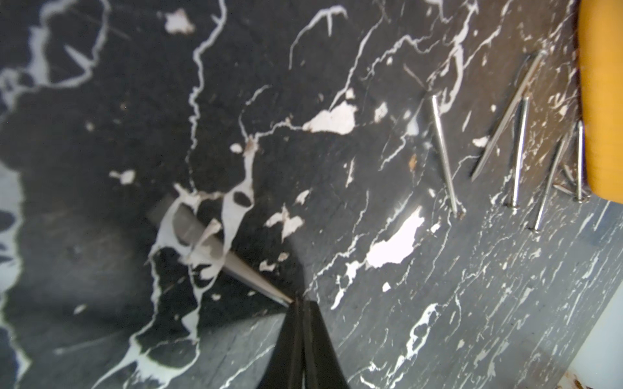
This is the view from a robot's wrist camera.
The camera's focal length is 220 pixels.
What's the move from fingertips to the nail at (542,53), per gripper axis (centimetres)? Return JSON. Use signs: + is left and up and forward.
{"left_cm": -12.7, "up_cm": 9.7, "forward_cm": 7.1}
